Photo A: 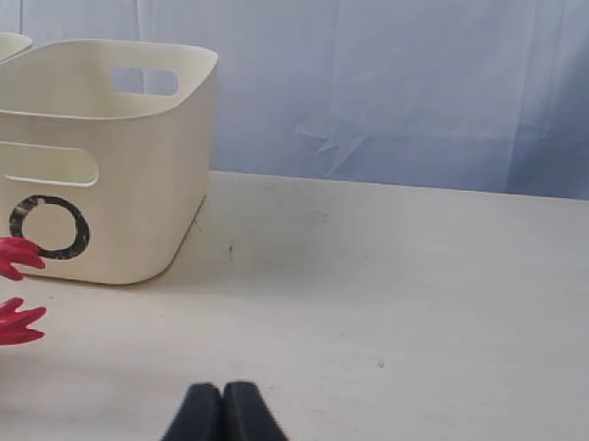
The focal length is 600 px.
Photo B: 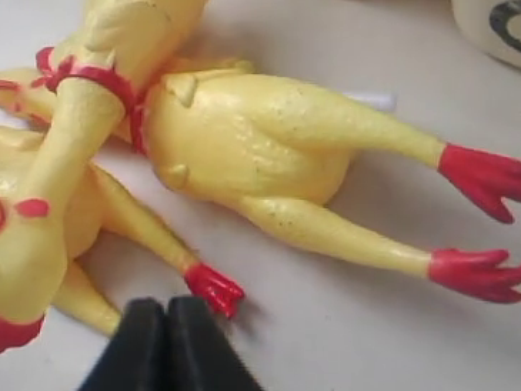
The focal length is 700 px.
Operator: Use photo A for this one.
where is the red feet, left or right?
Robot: left
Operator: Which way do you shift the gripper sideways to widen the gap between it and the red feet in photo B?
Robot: left
